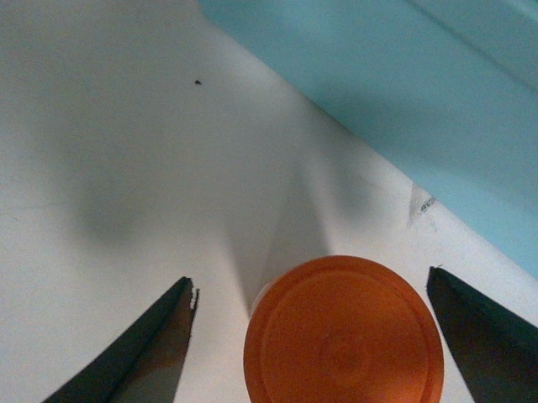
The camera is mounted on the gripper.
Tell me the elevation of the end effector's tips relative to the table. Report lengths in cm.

6.0 centimeters

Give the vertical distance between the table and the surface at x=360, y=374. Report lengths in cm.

7.9 centimeters

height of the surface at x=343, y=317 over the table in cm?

7.9 centimeters

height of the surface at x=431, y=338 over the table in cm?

8.1 centimeters

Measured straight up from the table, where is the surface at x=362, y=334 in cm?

7.9 centimeters

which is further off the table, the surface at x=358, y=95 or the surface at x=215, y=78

the surface at x=358, y=95

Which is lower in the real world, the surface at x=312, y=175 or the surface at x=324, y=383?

the surface at x=312, y=175

